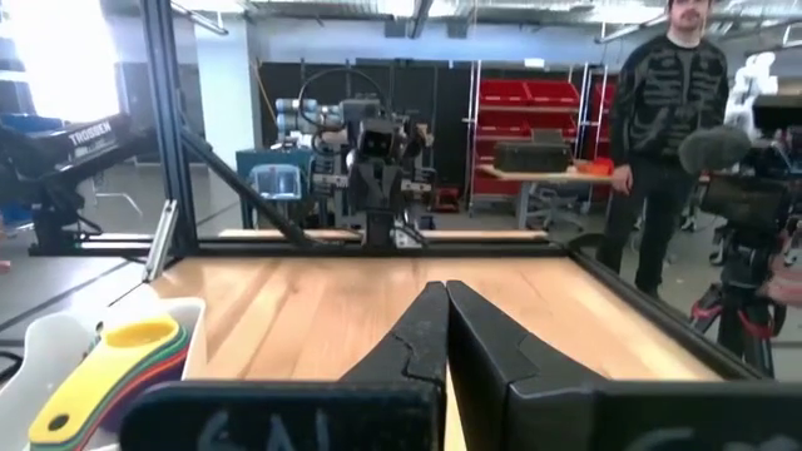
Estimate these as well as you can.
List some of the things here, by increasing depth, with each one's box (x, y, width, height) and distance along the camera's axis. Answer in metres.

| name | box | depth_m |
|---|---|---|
| wooden desk | [123, 258, 594, 123] | 0.521 |
| wooden desk | [219, 229, 329, 12] | 0.834 |
| fuzzy gray microphone | [678, 125, 74, 49] | 0.927 |
| black camera on tripod | [692, 95, 110, 282] | 0.958 |
| black case | [494, 130, 77, 43] | 2.812 |
| wooden desk | [477, 164, 135, 65] | 2.924 |
| red storage bin | [524, 80, 56, 29] | 3.542 |
| red storage bin | [479, 80, 51, 26] | 3.545 |
| red storage bin | [528, 114, 50, 26] | 3.577 |
| red storage bin | [476, 113, 54, 27] | 3.592 |
| red storage bin | [588, 122, 21, 21] | 3.595 |
| red storage bin | [474, 139, 30, 25] | 3.620 |
| red storage bin | [474, 169, 46, 28] | 3.684 |

